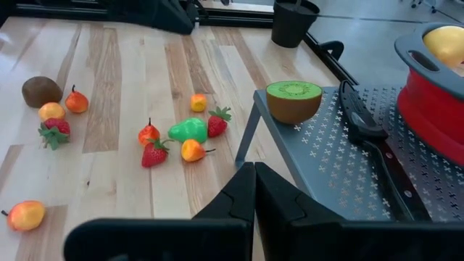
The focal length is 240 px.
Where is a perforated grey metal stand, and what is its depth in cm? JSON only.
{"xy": [330, 167], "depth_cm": 20.6}
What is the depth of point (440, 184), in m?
0.208
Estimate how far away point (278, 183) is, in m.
0.079
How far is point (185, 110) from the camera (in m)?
0.417
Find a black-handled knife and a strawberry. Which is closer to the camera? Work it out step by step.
Black-handled knife: at (367, 135), depth ≈ 22.2 cm
Strawberry: at (221, 117), depth ≈ 38.3 cm
Depths: 22.2 < 38.3
Closer: black-handled knife
